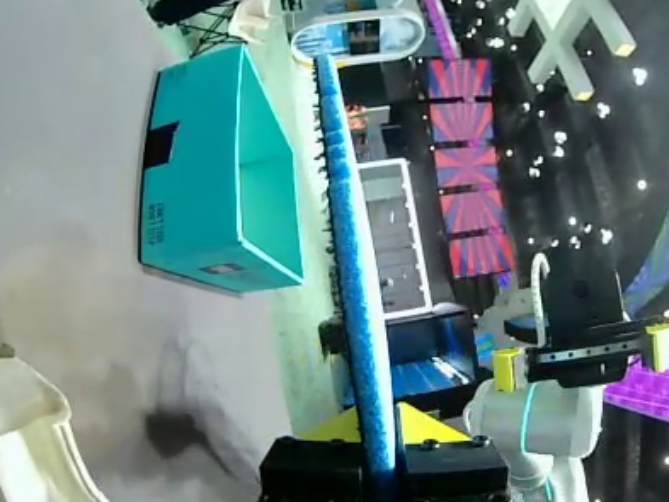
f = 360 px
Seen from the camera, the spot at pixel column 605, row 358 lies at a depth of eight inches.
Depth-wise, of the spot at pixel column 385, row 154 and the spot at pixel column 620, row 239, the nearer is the spot at pixel column 620, row 239.
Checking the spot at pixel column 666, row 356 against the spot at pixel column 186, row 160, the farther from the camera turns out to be the spot at pixel column 186, row 160.
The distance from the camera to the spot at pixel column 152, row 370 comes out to fifteen inches.
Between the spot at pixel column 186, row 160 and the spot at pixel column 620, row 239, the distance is two hundred eighteen inches.
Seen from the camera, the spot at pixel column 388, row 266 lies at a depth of two hundred fifty-two inches.
